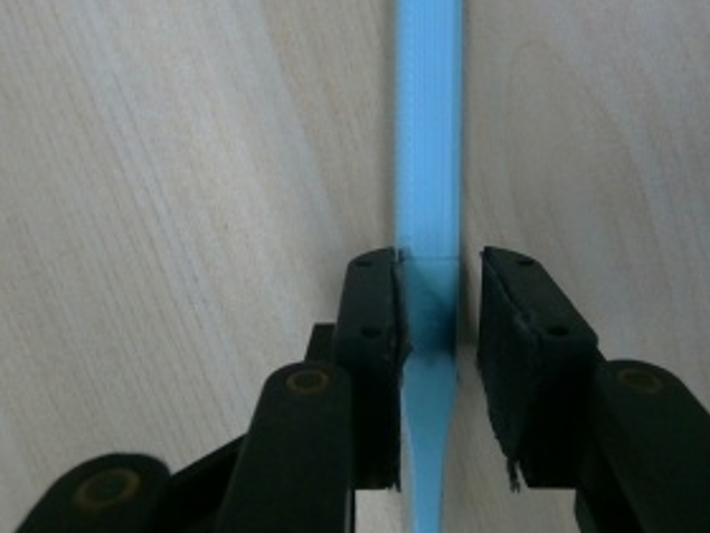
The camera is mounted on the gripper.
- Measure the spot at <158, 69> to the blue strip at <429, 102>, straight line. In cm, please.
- 5.4cm
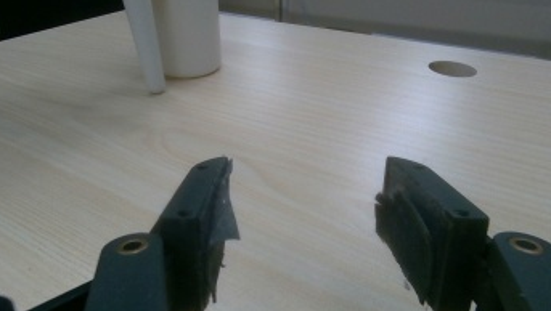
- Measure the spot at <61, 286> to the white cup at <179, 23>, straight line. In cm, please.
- 24.2cm
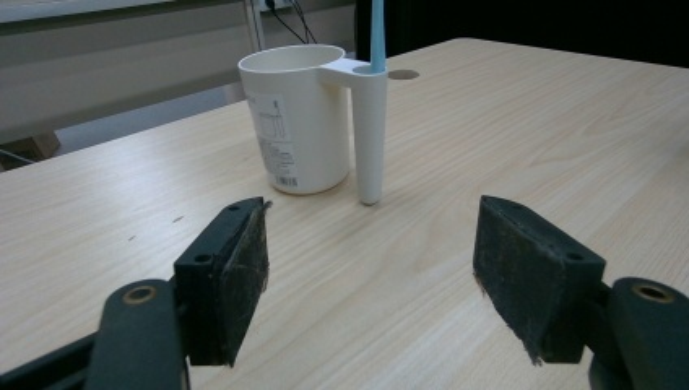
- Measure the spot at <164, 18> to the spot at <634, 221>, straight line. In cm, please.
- 151.7cm
